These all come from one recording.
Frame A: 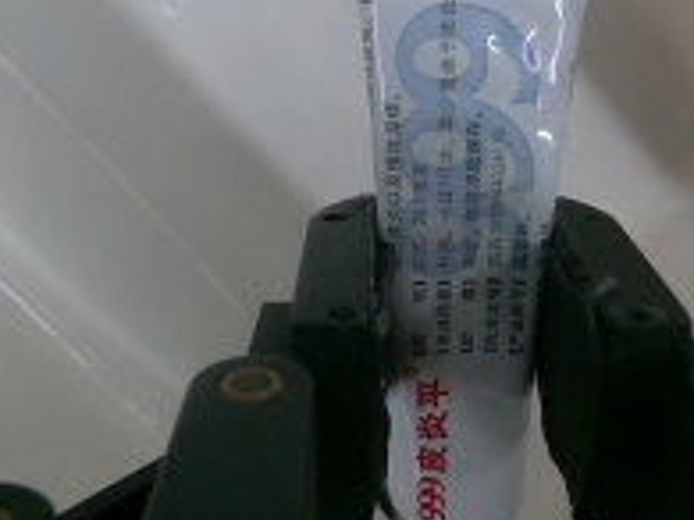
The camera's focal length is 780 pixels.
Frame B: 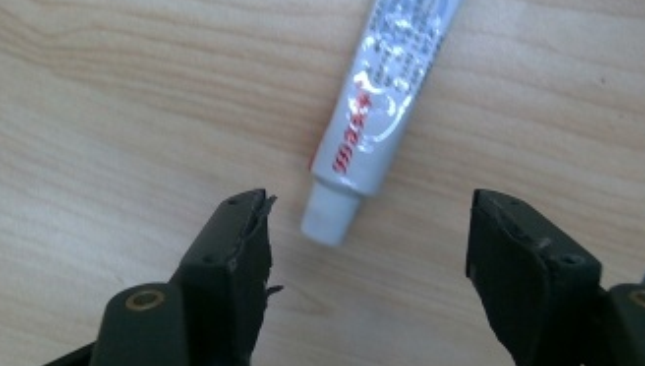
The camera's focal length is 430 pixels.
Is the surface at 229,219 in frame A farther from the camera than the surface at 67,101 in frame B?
yes
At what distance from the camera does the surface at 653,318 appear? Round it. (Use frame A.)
7 cm
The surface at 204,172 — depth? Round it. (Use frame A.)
18 cm
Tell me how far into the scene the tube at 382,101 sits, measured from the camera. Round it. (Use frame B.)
11 cm
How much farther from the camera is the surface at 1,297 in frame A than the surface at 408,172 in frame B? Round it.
5 cm
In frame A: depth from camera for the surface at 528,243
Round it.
9 cm
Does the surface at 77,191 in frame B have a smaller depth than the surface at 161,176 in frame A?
yes
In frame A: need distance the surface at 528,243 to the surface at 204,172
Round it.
11 cm
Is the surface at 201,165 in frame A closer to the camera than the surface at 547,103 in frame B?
no
